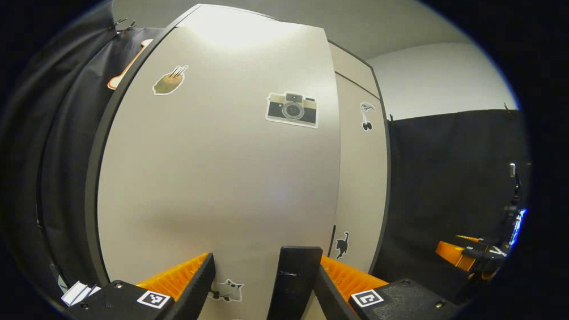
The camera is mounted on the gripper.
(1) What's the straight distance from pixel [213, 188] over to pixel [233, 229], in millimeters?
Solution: about 38 millimeters
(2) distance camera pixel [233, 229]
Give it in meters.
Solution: about 0.124 meters
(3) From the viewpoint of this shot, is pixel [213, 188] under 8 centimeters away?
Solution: no
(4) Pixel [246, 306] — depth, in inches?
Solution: about 4.2 inches
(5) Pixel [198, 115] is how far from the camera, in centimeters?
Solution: about 13.8 centimeters
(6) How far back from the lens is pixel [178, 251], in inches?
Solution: about 4.2 inches
